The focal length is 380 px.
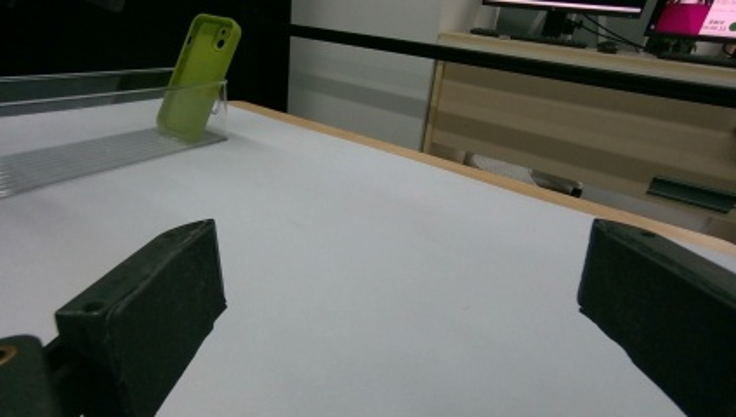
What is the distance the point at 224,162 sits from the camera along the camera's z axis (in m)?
0.421

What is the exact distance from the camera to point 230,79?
1.483m

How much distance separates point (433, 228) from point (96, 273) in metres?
0.249

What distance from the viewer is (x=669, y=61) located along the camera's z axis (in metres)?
1.106

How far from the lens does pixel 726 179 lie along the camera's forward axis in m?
1.113

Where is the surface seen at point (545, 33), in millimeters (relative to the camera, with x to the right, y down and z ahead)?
(787, -768, 1653)

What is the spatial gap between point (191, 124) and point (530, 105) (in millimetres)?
1221

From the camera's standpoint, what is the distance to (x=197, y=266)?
0.077 meters

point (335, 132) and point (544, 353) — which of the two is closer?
point (544, 353)

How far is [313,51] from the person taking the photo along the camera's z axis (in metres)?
1.696

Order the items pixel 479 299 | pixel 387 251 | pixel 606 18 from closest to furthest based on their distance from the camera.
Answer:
1. pixel 479 299
2. pixel 387 251
3. pixel 606 18

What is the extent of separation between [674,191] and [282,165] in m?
1.320

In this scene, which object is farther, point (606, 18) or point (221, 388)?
point (606, 18)

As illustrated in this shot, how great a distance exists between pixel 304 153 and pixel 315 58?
1384mm

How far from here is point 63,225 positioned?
0.929 ft

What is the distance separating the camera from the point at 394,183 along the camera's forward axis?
16.19 inches

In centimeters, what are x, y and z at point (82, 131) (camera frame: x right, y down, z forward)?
(-26.0, -7.0, 34.1)
